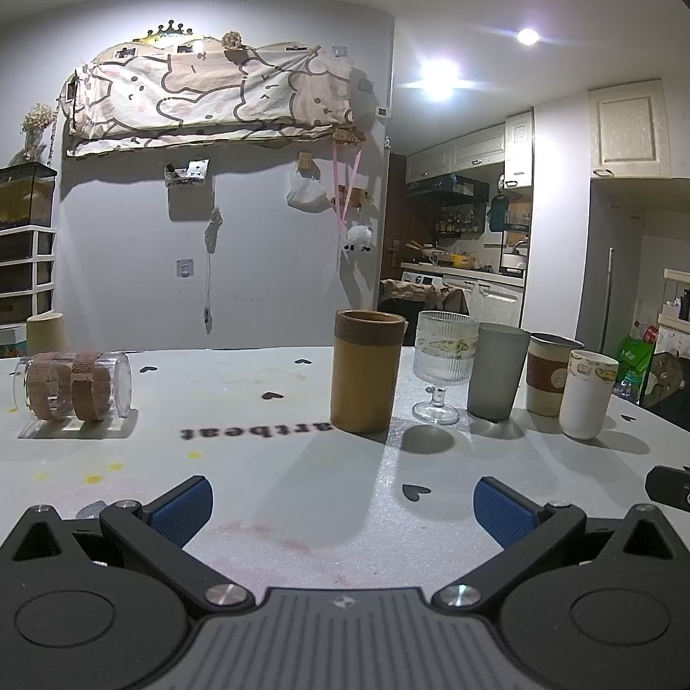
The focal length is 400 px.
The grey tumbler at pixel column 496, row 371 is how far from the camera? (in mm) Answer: It's roughly 454 mm from the lens.
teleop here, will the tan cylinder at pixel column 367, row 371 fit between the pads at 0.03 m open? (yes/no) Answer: No
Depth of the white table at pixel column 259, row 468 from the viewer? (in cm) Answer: 33.1 cm, roughly.
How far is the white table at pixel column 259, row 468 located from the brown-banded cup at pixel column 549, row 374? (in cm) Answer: Looks like 37.9 cm.
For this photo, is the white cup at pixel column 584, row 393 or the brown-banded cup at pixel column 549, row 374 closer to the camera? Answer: Pretty sure it's the white cup.
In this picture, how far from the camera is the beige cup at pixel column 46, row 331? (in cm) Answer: Estimated at 40.3 cm.
